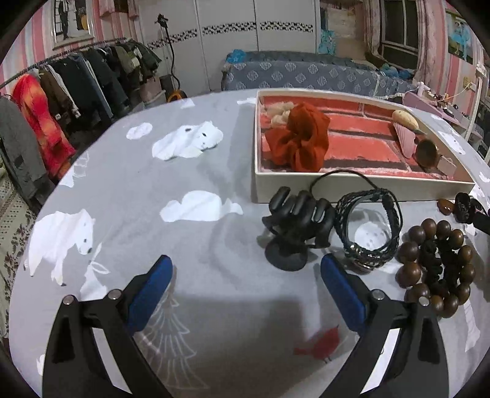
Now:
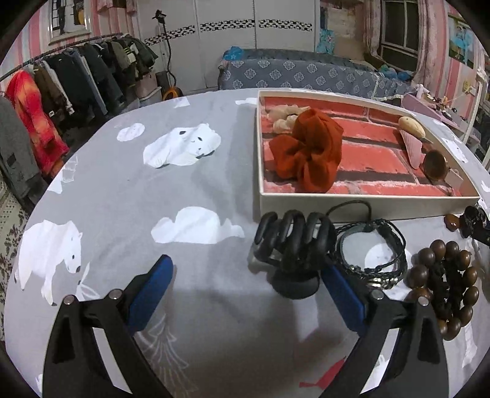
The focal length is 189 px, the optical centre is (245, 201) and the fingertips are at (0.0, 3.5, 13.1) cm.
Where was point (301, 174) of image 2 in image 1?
[293, 160]
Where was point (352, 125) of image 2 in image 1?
[347, 120]
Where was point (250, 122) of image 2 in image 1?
[250, 119]
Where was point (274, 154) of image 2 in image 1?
[270, 144]
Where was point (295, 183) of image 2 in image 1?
[288, 169]
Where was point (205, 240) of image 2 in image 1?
[208, 217]
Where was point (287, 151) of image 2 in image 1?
[280, 140]
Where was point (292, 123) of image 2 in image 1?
[287, 117]
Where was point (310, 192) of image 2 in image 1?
[298, 172]
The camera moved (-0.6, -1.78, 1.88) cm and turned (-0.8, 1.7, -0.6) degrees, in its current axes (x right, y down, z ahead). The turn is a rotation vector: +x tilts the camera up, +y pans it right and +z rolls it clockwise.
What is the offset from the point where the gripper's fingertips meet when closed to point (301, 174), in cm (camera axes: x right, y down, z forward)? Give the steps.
Match in image 1: (293, 160)
Lens distortion: small
Corrected for the turn = (293, 160) rotated by (0.8, -1.7, 0.6) degrees = (288, 158)
Parallax in y = 158 - 174 = -16 px
Pixels from centre = 158 - 201 = -43 px
Depth = (focal length * move down - pixels from centre * move ahead) / parallax = (189 * (-1.78) - (-43) * 1.88) / (-16) = (-336.42 - (-80.84)) / (-16) = -255.58 / (-16) = 16.0 cm
Right of the camera: about 4.9 cm
Down from the camera: about -2.4 cm
From the fingertips = (right, down, depth) - fingertips = (4.9, -2.4, 16.0) - (0.0, 3.5, 13.1) = (4.9, -5.9, 2.9) cm
Between the fingers? no
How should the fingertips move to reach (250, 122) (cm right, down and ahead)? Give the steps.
Match in image 1: (250, 119)
Lens distortion: small
Corrected for the turn = (250, 119) rotated by (0.8, -1.7, 0.6) degrees = (245, 116)
Parallax in y = 116 - 122 = -6 px, too small to triangulate
Depth by eye: about 26.0 cm
Right of the camera: about 0.7 cm
Down from the camera: about -11.6 cm
From the fingertips = (right, down, depth) - fingertips = (0.7, -11.6, 26.0) - (0.0, 3.5, 13.1) = (0.7, -15.1, 12.9) cm
Between the fingers? no
